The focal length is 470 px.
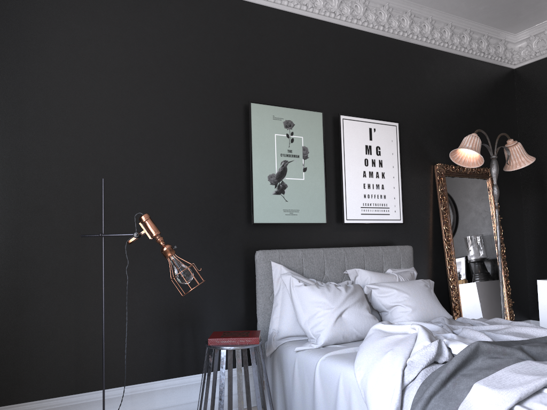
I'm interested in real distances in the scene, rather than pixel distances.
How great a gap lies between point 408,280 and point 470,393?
2.37 m

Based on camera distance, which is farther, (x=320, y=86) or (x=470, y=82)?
(x=470, y=82)

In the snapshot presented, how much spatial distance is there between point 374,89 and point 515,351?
10.5ft

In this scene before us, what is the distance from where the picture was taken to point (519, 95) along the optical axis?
6041mm

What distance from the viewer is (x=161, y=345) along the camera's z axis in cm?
365

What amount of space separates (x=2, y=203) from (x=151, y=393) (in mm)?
1729

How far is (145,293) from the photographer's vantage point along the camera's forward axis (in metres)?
3.62

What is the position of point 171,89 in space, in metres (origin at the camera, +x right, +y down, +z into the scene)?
(-0.82, -1.01, 3.84)

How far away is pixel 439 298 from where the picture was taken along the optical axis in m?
5.15

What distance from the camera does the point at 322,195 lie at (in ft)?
14.5

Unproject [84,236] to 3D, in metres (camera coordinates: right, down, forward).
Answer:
(-1.16, 0.13, 2.90)

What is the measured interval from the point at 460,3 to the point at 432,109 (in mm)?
1153

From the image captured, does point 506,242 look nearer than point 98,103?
No

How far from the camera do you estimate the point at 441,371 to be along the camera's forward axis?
2.42 meters

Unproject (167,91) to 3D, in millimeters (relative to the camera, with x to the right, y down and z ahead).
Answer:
(-854, -995, 3816)

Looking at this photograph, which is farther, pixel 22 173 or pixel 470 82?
pixel 470 82

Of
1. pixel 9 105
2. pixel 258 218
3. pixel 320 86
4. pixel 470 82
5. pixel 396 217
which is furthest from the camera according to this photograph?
pixel 470 82

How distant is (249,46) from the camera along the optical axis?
4.22 metres

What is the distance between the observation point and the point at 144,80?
373 cm

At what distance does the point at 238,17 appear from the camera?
4.18 m

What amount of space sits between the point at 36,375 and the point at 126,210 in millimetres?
1286

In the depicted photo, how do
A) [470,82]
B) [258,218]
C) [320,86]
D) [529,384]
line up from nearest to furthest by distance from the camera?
1. [529,384]
2. [258,218]
3. [320,86]
4. [470,82]

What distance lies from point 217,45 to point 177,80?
19.9 inches
